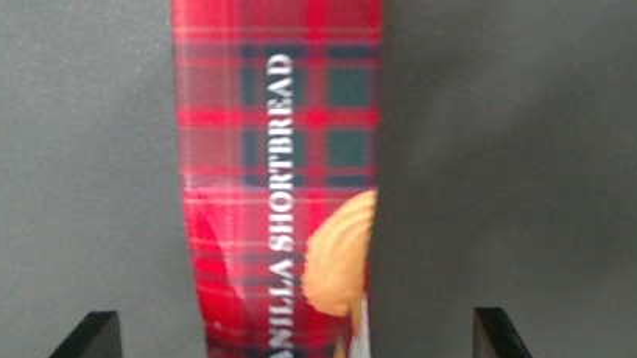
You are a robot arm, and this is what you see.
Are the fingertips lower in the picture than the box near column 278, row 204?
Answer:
Yes.
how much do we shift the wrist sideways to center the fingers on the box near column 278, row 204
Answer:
Close to 0.001 m left.
